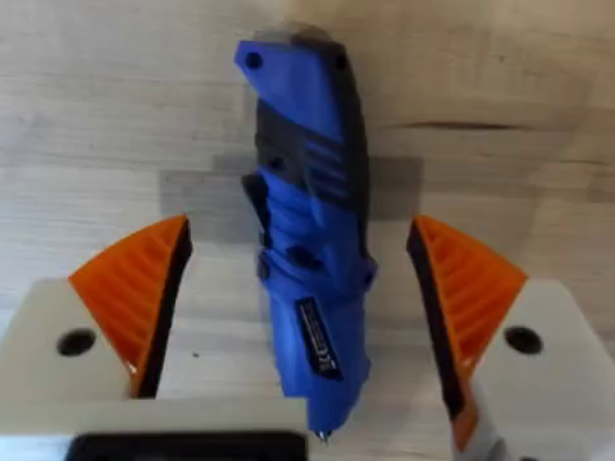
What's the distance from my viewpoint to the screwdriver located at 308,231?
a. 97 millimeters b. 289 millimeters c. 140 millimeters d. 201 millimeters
d.
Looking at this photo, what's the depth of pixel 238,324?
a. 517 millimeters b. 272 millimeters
b.
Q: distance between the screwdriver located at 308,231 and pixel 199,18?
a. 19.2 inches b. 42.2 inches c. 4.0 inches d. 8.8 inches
c.
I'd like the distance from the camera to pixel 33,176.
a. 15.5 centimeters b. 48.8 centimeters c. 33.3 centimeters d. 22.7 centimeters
d.
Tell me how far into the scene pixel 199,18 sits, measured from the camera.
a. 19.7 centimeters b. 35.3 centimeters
a.
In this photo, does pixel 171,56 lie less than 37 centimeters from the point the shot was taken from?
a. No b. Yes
b.
